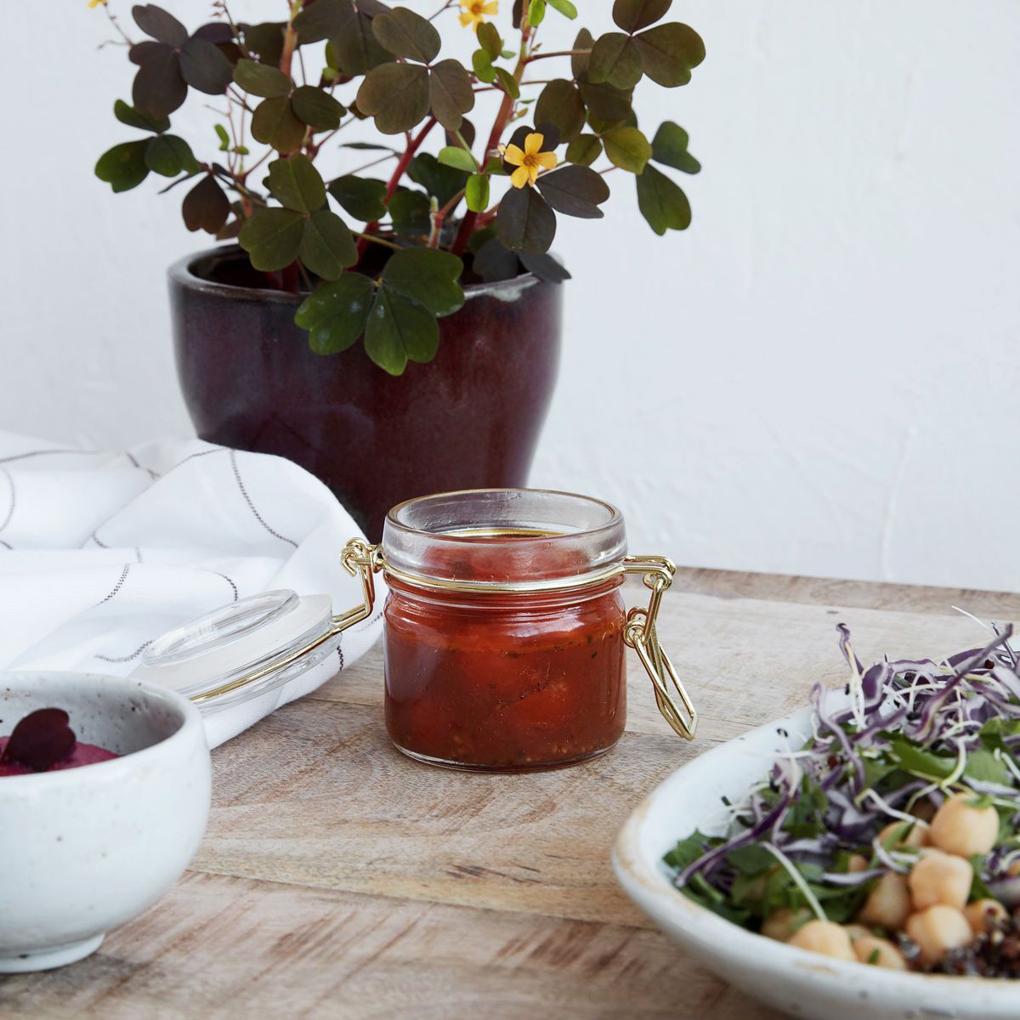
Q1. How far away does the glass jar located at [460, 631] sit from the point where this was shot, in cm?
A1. 55.7 centimeters

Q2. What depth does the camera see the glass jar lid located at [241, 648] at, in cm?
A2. 57.9 centimeters

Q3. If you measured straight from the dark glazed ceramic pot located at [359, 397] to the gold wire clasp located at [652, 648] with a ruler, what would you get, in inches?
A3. 5.9 inches

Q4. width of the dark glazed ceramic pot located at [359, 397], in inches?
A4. 4.8 inches

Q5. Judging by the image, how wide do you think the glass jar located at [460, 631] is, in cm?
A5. 7.4 centimeters

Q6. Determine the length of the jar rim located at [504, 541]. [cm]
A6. 6.5 centimeters

